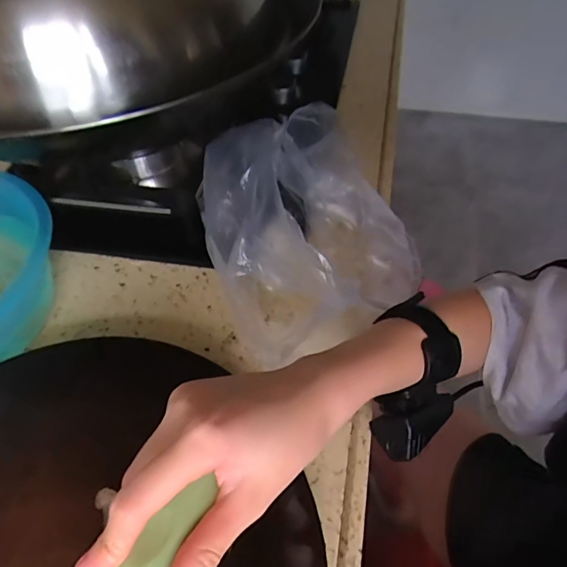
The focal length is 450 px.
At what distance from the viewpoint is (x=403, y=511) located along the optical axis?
0.63 meters

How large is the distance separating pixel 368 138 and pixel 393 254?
0.33 metres

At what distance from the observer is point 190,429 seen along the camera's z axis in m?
0.18

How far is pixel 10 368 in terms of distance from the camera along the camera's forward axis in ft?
1.20

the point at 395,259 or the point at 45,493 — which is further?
the point at 395,259

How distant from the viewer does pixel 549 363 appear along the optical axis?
294mm

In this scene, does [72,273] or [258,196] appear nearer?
[258,196]

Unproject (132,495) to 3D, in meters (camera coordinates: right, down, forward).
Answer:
(-0.059, 0.082, 0.174)

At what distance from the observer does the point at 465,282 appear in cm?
150.9

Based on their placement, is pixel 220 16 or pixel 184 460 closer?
pixel 184 460

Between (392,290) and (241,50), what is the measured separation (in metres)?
0.27

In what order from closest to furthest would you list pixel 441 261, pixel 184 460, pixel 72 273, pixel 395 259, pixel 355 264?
pixel 184 460, pixel 395 259, pixel 355 264, pixel 72 273, pixel 441 261

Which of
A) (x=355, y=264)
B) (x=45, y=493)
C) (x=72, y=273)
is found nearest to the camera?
(x=45, y=493)

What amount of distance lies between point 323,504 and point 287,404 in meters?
0.15

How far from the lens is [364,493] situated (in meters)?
0.32

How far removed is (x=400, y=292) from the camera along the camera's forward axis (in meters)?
0.38

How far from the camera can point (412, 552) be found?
88.9 cm

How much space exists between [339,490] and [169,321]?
0.712 feet

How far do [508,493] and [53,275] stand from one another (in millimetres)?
565

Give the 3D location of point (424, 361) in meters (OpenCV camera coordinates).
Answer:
(0.093, 0.051, 0.293)

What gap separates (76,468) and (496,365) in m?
0.31

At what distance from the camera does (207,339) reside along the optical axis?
417mm

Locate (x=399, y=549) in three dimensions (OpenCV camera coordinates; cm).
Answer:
(23.3, 53.2, 89.7)
